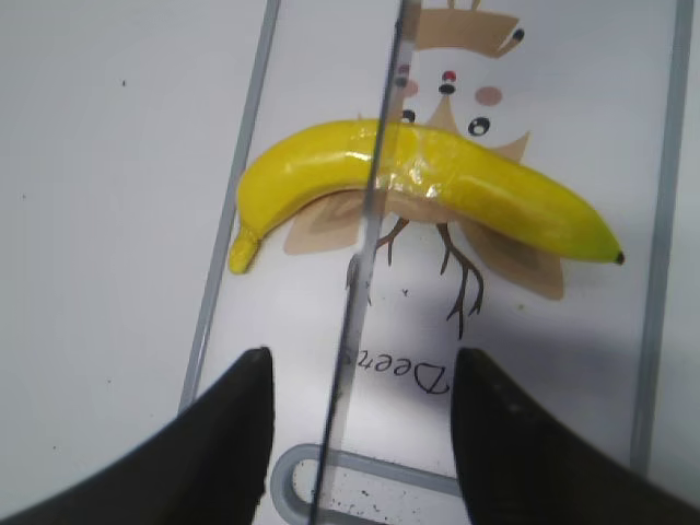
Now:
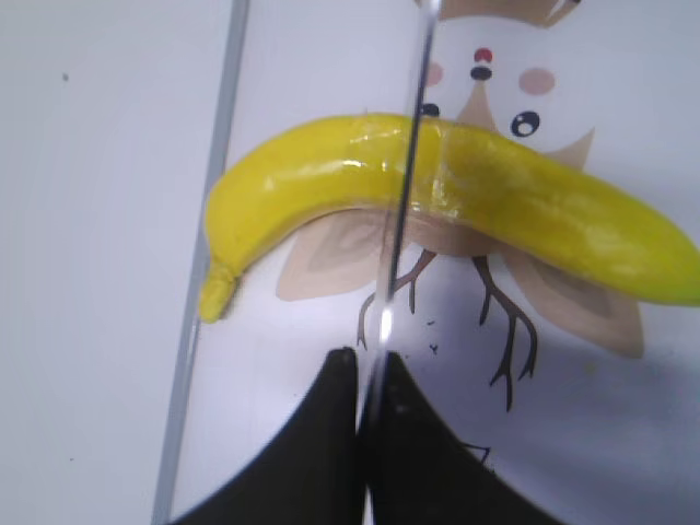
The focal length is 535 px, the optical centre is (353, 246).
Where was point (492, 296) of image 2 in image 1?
[451, 253]
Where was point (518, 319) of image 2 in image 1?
[470, 271]
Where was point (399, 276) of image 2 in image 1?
[380, 237]
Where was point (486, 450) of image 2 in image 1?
[442, 368]
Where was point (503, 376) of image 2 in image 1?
[457, 313]
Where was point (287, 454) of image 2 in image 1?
on the gripper
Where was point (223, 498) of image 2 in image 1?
on the gripper
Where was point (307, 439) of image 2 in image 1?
on the gripper
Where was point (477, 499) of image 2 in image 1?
on the gripper
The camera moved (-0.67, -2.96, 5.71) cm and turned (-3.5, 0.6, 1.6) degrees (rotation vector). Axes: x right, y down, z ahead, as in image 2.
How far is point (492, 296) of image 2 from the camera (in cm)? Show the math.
Same point in image 1: (451, 253)
Lens distortion: small
Corrected for the turn = (451, 253) rotated by (3.5, -0.6, -1.6) degrees = (445, 218)
Disparity in y = 218 − 296 = -78 px
Pixels from centre = 218 − 246 = -28 px
Depth = (focal length × move down − pixels from centre × move ahead) / disparity = (535 × (-2.96) − (-28) × 5.71) / (-78) = (-1583.6 − (-159.88)) / (-78) = -1423.72 / (-78) = 18.3 cm
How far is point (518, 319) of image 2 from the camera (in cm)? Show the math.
Same point in image 1: (470, 271)
Lens distortion: small
Corrected for the turn = (470, 271) rotated by (3.5, -0.6, -1.6) degrees = (464, 235)
Disparity in y = 235 − 319 = -84 px
Pixels from centre = 235 − 246 = -11 px
Depth = (focal length × move down − pixels from centre × move ahead) / disparity = (535 × (-2.96) − (-11) × 5.71) / (-84) = (-1583.6 − (-62.81)) / (-84) = -1520.79 / (-84) = 18.1 cm
